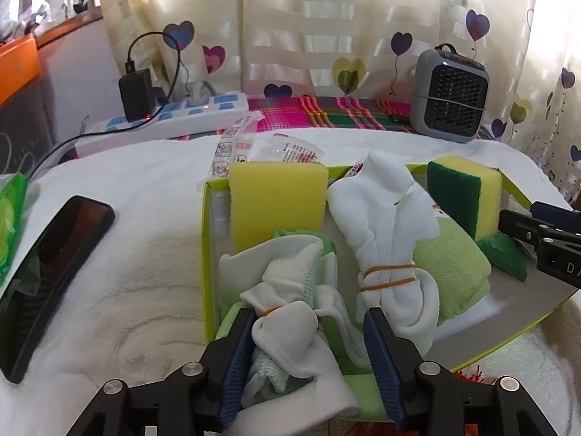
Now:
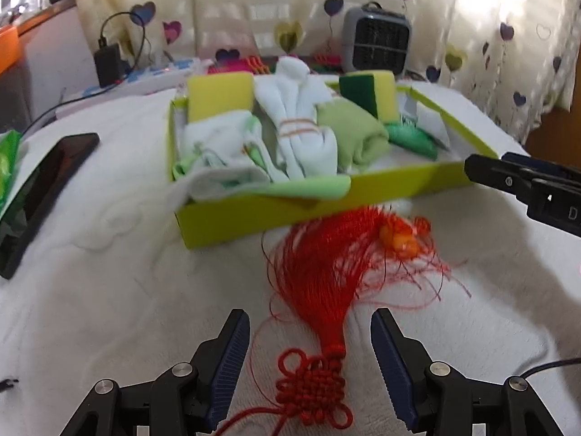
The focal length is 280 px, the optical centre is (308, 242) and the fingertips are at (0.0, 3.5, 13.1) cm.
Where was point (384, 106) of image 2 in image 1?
[485, 220]
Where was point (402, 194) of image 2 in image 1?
[495, 345]
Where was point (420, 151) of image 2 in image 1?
[509, 271]
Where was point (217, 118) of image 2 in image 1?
[275, 246]
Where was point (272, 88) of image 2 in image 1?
[356, 202]
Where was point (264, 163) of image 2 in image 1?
[344, 346]
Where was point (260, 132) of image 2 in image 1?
[335, 269]
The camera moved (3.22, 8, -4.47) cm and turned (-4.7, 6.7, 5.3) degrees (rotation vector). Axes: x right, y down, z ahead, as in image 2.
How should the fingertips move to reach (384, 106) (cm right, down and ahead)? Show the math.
Match in image 1: (485, 220)
Lens distortion: too large to triangulate
Depth by eye ≈ 22.0 cm
Right of the camera ≈ 6.7 cm
Down from the camera ≈ -12.1 cm
From the fingertips = (right, down, depth) − fingertips = (6.7, -12.1, 22.0) − (0.0, 3.5, 13.1) = (6.7, -15.6, 8.9) cm
Between the fingers? no
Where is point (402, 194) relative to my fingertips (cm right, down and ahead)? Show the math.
Match in image 1: (495, 345)
Lens distortion: too large to triangulate
Depth by eye ≈ 19.7 cm
Right of the camera ≈ 7.0 cm
Down from the camera ≈ -3.6 cm
From the fingertips = (right, down, depth) − fingertips = (7.0, -3.6, 19.7) − (0.0, 3.5, 13.1) = (7.0, -7.1, 6.6) cm
Between the fingers? no
